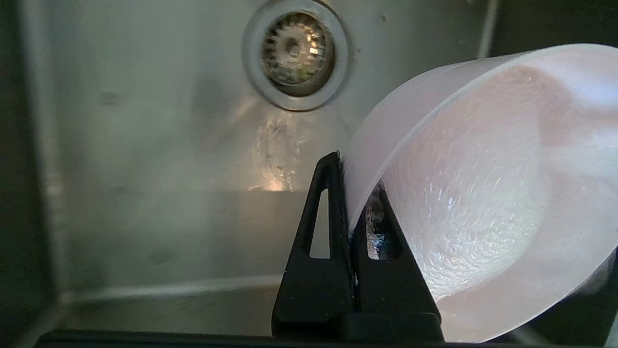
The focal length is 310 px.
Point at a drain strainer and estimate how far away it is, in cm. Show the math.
Position in the image: (295, 47)
Endpoints: (243, 55), (347, 55)
Size in pixels = 347 − 243 = 104 px
Physical size ≈ 11.6 cm
Distance from the camera = focal length × physical size / size in pixels = 310 × 11.6 / 104 = 34.6 cm
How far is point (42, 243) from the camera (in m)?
0.302
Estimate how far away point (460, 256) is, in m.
0.186
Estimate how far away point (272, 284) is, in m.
0.396
